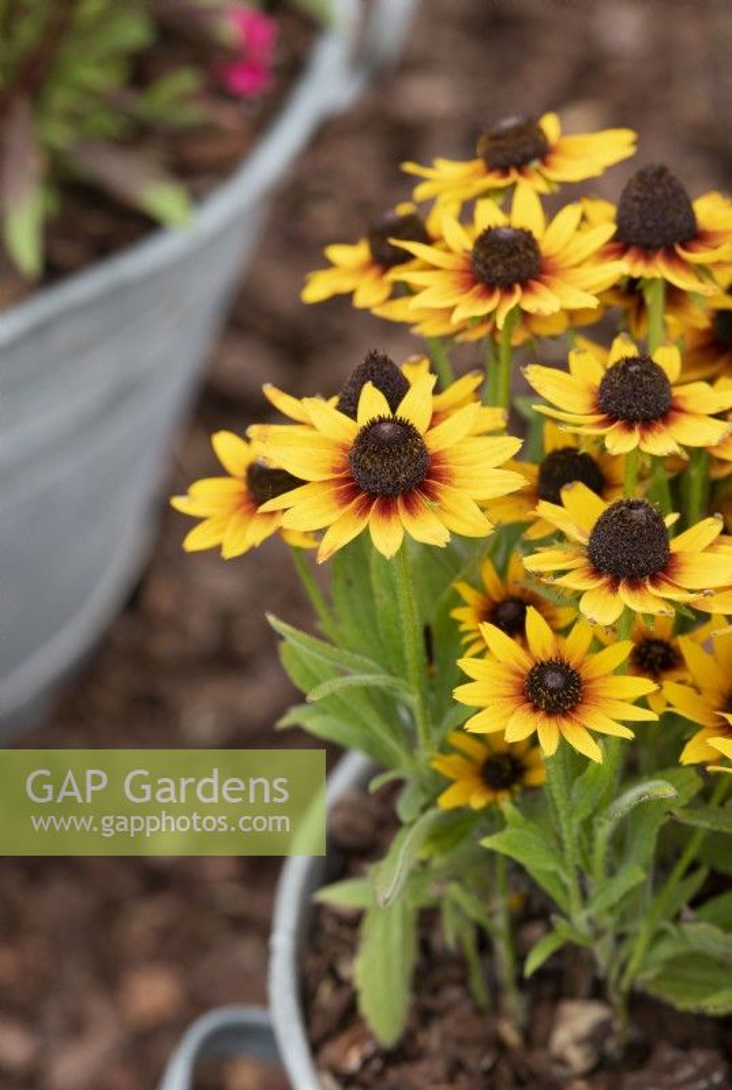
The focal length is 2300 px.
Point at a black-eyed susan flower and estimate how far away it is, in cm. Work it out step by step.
Location: (389, 470)
Edges: (258, 448), (520, 476)
Size in the image = sqrt((520 - 258)^2 + (476 - 448)^2) = 263 px
True size: about 5.9 cm
Distance from the camera = focal length * true size / size in the image = 2300 * 5.9 / 263 = 51.6 cm
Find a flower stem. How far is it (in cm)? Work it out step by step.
Location: (664, 898)
Edges: (620, 988), (724, 778)
Size in the image = sqrt((724 - 620)^2 + (988 - 778)^2) = 234 px
True size: about 5.9 cm
Distance from the camera = focal length * true size / size in the image = 2300 * 5.9 / 234 = 58.0 cm
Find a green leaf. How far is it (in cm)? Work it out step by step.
Location: (386, 969)
Edges: (382, 1044), (393, 901)
Size in the image = sqrt((393 - 382)^2 + (1044 - 901)^2) = 143 px
True size: about 3.9 cm
Distance from the camera = focal length * true size / size in the image = 2300 * 3.9 / 143 = 62.7 cm
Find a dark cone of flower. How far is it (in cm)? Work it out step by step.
Location: (654, 210)
Edges: (653, 165), (656, 248)
Size in the image = sqrt((656 - 653)^2 + (248 - 165)^2) = 83 px
True size: about 2.0 cm
Distance from the camera = focal length * true size / size in the image = 2300 * 2.0 / 83 = 55.4 cm
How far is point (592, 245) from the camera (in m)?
0.549
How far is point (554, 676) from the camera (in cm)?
51.6
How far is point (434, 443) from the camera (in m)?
0.522
